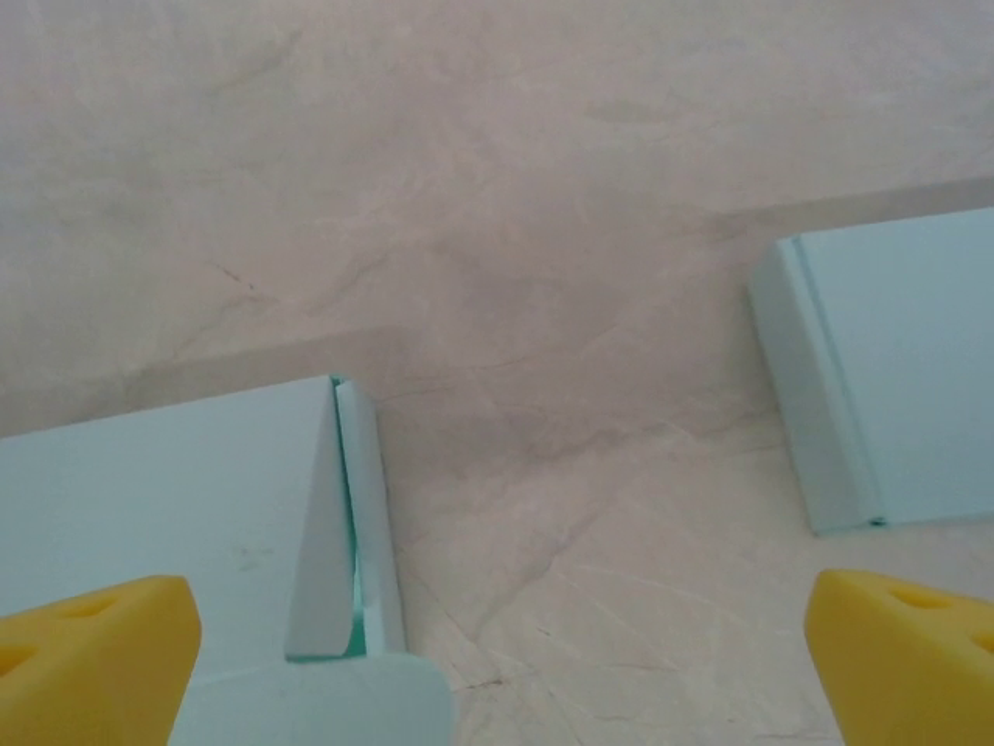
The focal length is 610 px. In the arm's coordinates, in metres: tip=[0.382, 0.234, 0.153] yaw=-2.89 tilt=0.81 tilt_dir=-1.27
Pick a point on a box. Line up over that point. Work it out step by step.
Box: at (157, 515)
Spot straight below the gripper: (519, 600)
Error right in the picture ≈ -0.103 m
Error up in the picture ≈ 0.023 m
Picture right, in the arm's axes = (cos(yaw), sin(yaw)) = (cos(-2.89), sin(-2.89)) = (-0.969, -0.249)
Picture up, in the arm's axes = (-sin(yaw), cos(yaw)) = (0.249, -0.969)
Move = error right × picture right + error up × picture up = -0.103 × (-0.969, -0.249) + 0.023 × (0.249, -0.969) = (0.106, 0.003) m
New position = tip + move = (0.382, 0.234) + (0.106, 0.003) = (0.488, 0.237) m
Distance to move = √(0.106² + 0.003²) = 0.106 m
Lined up before the move (within 0.02 m)? 0.106 ≥ 0.02, so no
